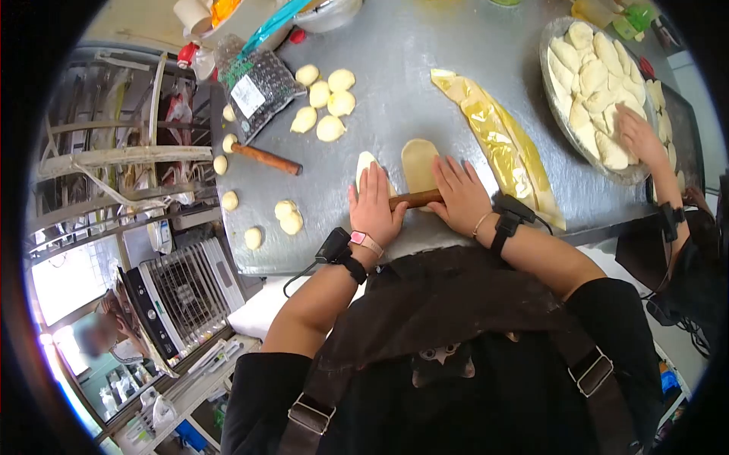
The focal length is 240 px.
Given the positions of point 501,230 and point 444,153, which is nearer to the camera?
point 501,230

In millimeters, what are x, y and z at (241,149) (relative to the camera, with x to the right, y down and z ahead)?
(-371, -209, 521)

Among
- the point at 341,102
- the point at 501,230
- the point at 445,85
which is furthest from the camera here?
the point at 341,102

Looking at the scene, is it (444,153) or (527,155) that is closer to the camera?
(527,155)

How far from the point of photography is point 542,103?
14.22 inches

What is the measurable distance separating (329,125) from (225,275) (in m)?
1.326

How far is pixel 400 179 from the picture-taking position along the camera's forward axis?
464 mm

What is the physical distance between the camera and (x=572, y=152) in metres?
0.366

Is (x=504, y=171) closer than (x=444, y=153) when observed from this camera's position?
Yes

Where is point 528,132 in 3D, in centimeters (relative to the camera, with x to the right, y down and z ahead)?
(30.5, -19.8, 38.4)

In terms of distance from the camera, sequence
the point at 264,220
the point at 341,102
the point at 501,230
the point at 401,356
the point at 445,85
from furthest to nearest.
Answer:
the point at 264,220 > the point at 341,102 > the point at 445,85 > the point at 501,230 > the point at 401,356

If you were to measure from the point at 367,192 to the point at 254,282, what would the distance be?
4.739 ft

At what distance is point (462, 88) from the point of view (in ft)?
1.226

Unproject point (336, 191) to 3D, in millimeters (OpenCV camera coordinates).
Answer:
(-97, -80, 504)

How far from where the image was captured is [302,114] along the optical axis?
18.39 inches

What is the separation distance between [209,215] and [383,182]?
1.631 meters

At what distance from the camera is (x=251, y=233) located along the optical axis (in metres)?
0.578

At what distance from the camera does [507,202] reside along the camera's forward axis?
41.9 centimetres

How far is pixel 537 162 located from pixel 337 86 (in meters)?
0.441

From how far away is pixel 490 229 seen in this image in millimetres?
365

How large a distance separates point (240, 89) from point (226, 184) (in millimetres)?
296

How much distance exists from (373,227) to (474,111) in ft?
0.971

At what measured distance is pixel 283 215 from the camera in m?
0.522
